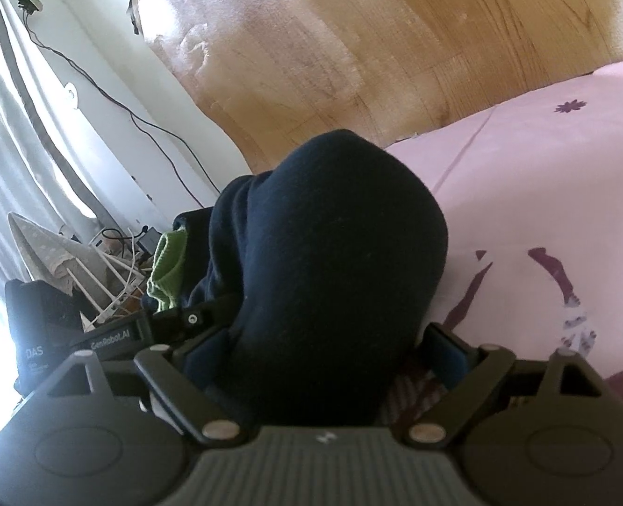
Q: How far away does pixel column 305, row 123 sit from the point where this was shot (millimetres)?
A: 557 millimetres
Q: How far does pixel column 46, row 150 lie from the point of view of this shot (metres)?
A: 0.760 metres
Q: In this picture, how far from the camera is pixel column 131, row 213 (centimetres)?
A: 78.7 centimetres
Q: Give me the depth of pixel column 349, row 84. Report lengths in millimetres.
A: 482 millimetres
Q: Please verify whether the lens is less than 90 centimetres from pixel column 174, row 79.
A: yes
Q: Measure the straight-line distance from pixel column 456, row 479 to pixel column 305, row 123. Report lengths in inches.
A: 22.6 inches
